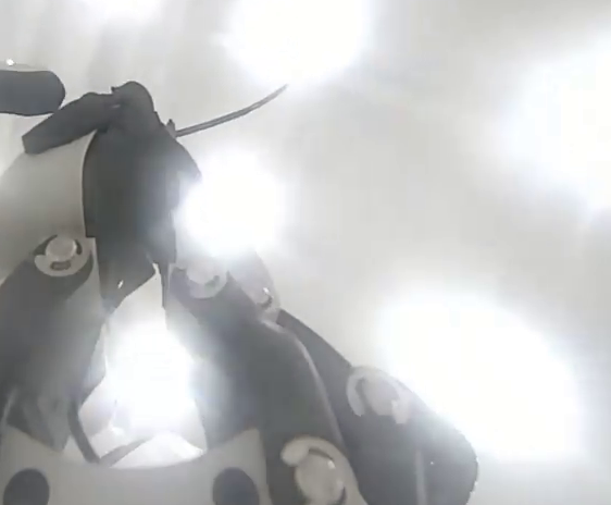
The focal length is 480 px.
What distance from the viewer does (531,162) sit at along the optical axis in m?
3.713

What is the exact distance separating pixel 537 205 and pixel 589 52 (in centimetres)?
97.8

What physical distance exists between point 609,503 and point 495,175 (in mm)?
2142

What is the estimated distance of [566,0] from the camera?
3.378m

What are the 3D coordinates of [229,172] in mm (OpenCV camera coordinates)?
(-683, -729, 4446)

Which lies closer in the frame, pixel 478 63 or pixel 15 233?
pixel 15 233

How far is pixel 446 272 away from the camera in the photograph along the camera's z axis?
4.123m

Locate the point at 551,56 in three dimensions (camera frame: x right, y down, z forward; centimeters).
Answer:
(145.1, -126.2, 347.5)

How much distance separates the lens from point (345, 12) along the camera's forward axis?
3799 millimetres

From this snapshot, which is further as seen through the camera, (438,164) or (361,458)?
(438,164)

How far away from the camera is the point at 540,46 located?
3.482m

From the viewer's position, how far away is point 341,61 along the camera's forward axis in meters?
3.886

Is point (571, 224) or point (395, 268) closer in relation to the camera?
point (571, 224)

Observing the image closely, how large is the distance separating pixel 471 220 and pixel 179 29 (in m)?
2.899

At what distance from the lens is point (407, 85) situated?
148.66 inches

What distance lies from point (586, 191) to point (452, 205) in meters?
0.712

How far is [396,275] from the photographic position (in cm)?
424.4
